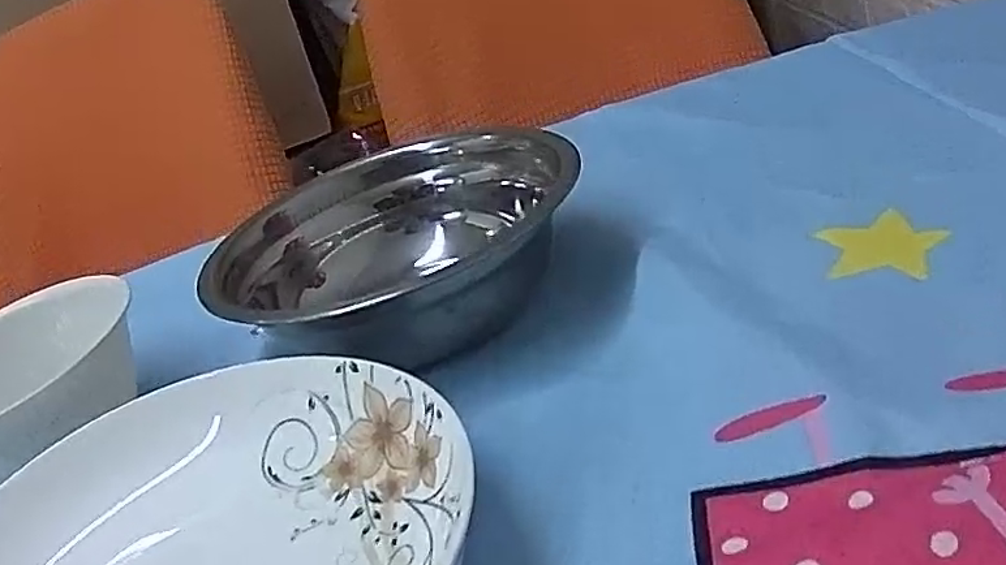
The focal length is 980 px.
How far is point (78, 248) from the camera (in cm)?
91.6
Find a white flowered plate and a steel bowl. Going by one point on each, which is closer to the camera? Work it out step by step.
White flowered plate: pixel (222, 534), depth ≈ 28.1 cm
Steel bowl: pixel (404, 248), depth ≈ 37.3 cm
Comparison: 28.1 < 37.3
Answer: white flowered plate
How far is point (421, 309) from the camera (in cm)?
30.1
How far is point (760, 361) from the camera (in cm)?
27.4
